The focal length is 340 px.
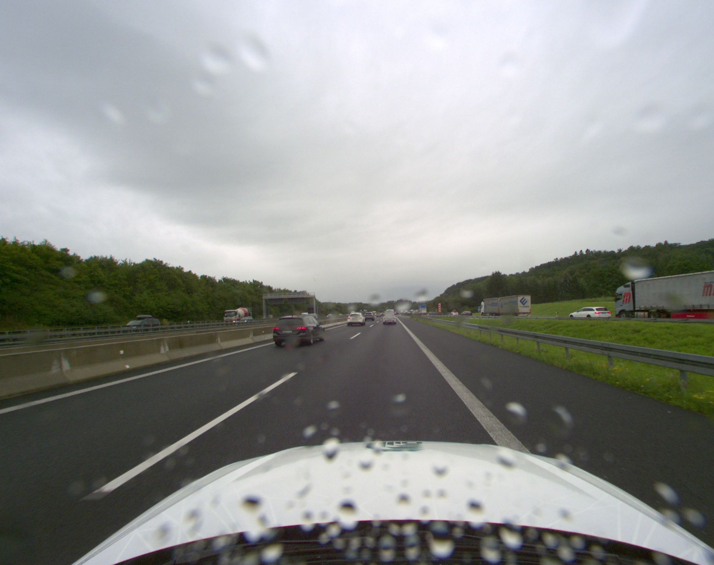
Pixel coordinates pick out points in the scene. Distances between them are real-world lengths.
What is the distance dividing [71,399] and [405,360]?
776 cm

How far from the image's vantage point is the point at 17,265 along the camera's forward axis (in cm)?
4981

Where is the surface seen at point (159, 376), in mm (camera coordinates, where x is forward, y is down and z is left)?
(9173, 2387, 4993)

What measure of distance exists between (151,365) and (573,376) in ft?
38.6

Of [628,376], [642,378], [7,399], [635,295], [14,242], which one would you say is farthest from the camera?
[14,242]

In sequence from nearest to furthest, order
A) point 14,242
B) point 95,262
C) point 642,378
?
point 642,378 < point 14,242 < point 95,262

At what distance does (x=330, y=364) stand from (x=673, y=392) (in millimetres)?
8073

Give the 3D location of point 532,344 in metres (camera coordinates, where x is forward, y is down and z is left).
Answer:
(13.48, 2.55, -7.36)

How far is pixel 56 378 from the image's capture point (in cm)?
816

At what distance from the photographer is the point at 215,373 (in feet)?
30.4

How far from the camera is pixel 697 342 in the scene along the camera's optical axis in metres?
9.24

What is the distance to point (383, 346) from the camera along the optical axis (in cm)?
1540

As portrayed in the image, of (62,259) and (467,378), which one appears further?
(62,259)

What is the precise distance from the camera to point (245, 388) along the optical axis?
7237mm

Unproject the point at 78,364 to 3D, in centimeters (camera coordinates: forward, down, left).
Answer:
(881, 196, 662)

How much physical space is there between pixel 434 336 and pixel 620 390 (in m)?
15.3

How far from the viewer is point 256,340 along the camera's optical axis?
19.1 m

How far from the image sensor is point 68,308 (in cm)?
5098

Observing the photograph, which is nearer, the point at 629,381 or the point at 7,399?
the point at 629,381

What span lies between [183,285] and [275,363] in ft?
263

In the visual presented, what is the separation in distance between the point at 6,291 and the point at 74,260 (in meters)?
16.5

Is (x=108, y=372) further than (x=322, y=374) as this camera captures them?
Yes

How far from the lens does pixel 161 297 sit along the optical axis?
69.5m
